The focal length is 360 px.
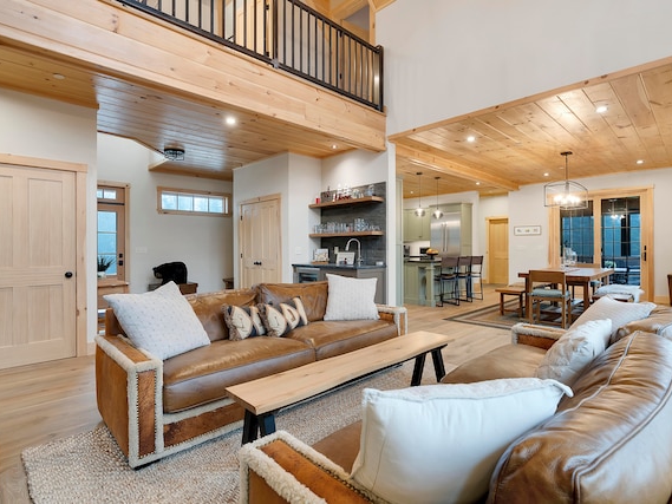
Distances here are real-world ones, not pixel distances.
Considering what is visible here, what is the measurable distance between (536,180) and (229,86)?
7.25 metres

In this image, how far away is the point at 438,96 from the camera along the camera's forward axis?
14.7ft

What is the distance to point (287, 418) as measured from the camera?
7.73 ft

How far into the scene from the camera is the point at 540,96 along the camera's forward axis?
371 centimetres

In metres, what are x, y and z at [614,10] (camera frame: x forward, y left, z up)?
(3.28, -2.51, 2.18)

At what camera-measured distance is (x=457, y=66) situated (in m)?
4.30

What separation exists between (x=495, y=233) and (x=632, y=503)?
36.0 ft

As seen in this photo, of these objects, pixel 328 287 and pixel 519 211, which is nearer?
pixel 328 287

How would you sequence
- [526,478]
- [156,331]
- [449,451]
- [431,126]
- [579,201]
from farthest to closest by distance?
[579,201] → [431,126] → [156,331] → [449,451] → [526,478]

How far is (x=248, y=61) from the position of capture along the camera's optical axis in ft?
11.7

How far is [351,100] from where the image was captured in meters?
4.59

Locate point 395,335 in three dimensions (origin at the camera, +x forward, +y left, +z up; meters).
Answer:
(3.32, -0.54, -0.77)

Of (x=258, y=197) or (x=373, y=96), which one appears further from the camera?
(x=258, y=197)

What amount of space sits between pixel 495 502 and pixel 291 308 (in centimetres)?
250

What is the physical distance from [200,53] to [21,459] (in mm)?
3188

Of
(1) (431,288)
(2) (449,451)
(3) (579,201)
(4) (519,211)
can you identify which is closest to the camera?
(2) (449,451)

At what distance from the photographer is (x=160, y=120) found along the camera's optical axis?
4.30 metres

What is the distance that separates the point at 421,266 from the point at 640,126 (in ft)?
12.5

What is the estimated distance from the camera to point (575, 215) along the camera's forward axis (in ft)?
26.0

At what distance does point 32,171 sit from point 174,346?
276 centimetres

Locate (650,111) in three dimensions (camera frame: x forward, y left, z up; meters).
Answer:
(4.09, -3.53, 1.58)

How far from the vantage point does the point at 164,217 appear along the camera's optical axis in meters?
7.27

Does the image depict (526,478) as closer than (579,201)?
Yes
